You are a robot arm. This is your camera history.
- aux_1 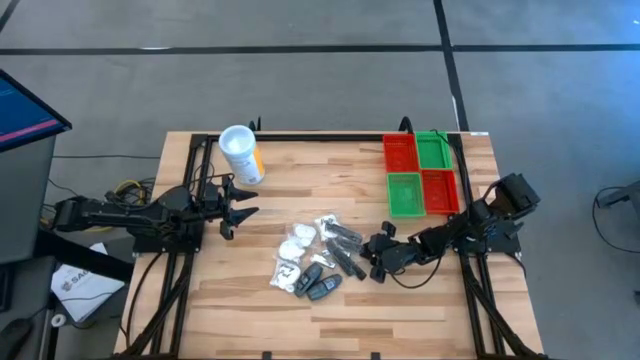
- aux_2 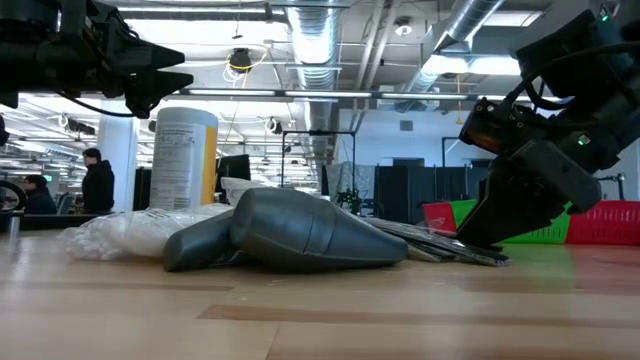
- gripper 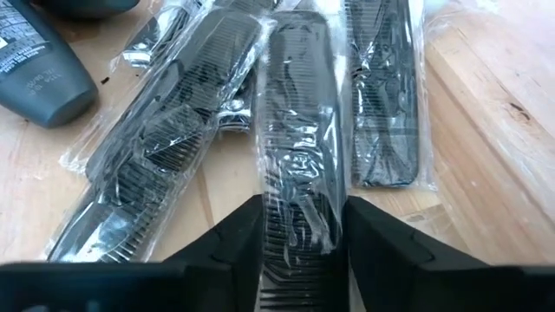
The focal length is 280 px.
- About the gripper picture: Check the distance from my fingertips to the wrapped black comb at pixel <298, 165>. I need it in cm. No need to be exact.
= 2
